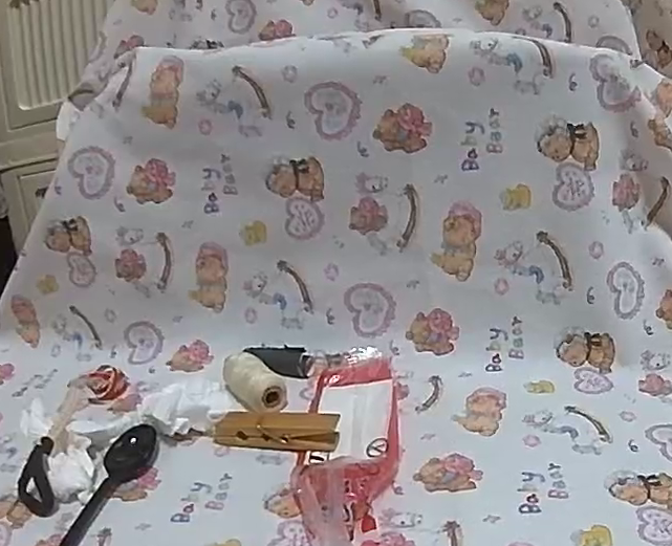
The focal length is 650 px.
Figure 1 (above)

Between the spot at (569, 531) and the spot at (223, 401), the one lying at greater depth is the spot at (223, 401).
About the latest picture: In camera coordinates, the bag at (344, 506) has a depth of 0.261 metres.
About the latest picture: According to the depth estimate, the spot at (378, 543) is 0.253 metres from the camera.
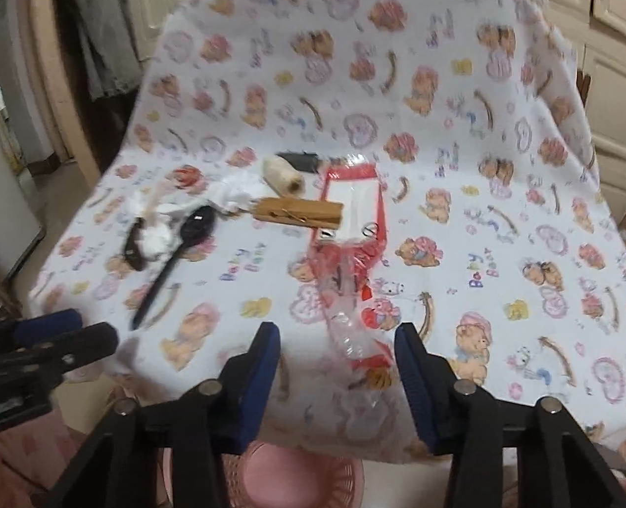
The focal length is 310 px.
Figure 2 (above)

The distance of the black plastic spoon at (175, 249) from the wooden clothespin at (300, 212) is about 0.099 metres.
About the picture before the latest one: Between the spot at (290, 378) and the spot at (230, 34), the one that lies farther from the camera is the spot at (230, 34).
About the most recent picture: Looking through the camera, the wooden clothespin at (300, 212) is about 0.218 metres away.
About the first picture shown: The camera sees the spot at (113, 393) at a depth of 0.395 metres.
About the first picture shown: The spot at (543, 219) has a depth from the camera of 0.366 metres.
